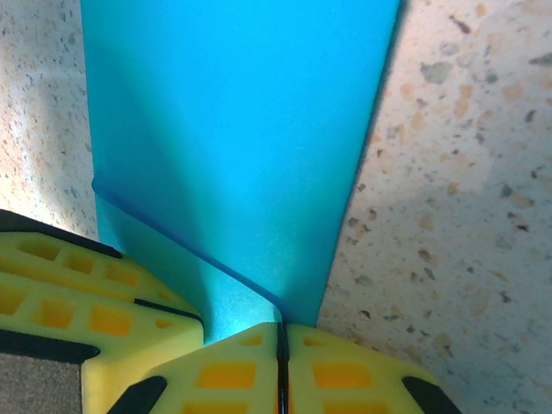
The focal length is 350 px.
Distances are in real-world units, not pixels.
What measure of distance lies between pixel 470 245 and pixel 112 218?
11.4 centimetres

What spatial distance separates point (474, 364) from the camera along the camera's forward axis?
2.63 inches

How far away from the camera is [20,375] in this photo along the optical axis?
0.211 feet

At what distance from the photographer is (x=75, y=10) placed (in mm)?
106

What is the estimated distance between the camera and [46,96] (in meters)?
0.13

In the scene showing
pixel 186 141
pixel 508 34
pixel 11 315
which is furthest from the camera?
pixel 186 141

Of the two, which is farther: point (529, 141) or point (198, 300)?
point (198, 300)

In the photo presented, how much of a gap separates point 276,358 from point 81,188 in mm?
108

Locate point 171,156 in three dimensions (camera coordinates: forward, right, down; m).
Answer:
(0.098, -0.029, -0.014)

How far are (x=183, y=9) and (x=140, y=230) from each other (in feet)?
0.23

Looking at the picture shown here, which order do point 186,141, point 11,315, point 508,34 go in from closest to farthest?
point 508,34
point 11,315
point 186,141

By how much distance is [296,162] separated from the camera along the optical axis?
0.07 metres

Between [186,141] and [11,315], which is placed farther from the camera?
[186,141]

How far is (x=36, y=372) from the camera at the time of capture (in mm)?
65

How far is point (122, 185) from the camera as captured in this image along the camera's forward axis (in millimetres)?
116

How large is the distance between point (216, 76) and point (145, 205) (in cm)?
5.0

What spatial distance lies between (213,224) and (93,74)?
0.06 meters

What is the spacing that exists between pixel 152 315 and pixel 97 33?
3.29 inches

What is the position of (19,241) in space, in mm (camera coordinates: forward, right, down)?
(95, -71, 10)

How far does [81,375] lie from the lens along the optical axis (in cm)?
6.8

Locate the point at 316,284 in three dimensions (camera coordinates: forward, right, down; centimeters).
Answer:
(8.2, 1.0, 1.8)

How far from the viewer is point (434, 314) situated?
0.07 m

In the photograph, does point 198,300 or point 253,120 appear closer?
point 253,120
